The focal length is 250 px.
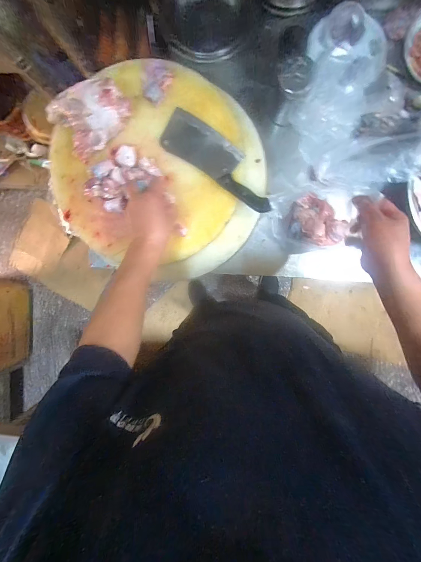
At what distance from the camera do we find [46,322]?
1488 mm

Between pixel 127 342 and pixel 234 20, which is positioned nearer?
pixel 127 342

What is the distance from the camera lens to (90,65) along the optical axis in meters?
0.624

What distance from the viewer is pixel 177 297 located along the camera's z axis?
1.435 metres

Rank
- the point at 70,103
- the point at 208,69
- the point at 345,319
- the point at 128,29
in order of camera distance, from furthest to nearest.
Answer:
the point at 345,319, the point at 208,69, the point at 128,29, the point at 70,103

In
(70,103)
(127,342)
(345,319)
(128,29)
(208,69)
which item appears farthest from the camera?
(345,319)

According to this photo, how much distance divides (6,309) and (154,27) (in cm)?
142.6

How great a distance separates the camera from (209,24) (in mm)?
581

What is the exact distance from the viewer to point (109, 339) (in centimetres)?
36.0

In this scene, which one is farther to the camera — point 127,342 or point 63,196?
point 63,196

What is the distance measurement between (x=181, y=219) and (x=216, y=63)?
0.442 metres

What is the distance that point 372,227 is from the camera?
435 millimetres

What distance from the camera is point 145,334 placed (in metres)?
1.449

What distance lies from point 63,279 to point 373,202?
1.612 m

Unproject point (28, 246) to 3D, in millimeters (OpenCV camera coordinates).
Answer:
(-1083, -208, 1478)

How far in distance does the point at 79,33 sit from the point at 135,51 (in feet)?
0.453

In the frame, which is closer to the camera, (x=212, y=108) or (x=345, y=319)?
(x=212, y=108)

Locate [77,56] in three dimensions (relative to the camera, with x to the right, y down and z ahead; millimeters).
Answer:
(-318, -537, 592)

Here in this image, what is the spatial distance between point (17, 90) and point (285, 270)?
0.921 meters

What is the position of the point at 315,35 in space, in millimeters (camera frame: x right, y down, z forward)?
(259, -603, 610)

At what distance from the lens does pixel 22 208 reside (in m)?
1.472

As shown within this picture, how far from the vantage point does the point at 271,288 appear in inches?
55.56

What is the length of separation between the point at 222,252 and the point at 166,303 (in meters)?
0.939
